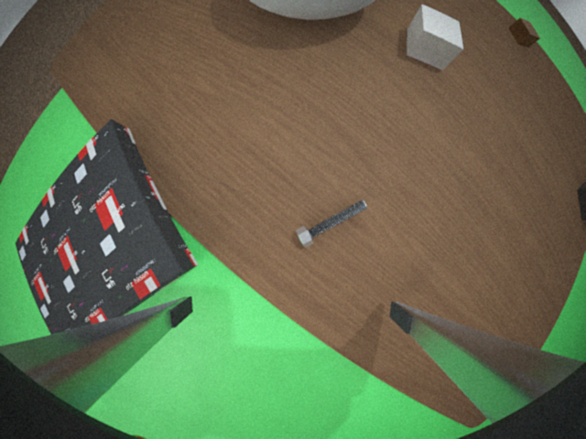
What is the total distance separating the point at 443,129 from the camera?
136 millimetres

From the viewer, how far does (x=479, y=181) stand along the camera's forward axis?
0.445ft

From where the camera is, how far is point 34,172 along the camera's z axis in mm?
140

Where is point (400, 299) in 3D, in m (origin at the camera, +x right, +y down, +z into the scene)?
(0.065, 0.048, 0.135)

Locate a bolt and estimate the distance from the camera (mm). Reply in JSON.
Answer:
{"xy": [330, 222], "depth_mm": 129}

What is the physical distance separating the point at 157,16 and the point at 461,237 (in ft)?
0.955

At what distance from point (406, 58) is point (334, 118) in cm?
7.8

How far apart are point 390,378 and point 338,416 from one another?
0.159ft

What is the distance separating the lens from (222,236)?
13.6cm

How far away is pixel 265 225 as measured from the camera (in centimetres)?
13.6

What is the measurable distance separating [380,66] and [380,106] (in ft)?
0.107

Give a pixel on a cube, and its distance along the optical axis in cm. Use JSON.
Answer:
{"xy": [434, 37], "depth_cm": 10.9}

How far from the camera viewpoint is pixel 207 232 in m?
0.136

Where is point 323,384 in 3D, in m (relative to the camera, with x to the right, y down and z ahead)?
(0.020, 0.109, 0.138)

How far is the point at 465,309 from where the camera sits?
135 mm

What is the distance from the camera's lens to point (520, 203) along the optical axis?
0.135 meters

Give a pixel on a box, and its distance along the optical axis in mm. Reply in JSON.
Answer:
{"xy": [101, 237], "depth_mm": 114}
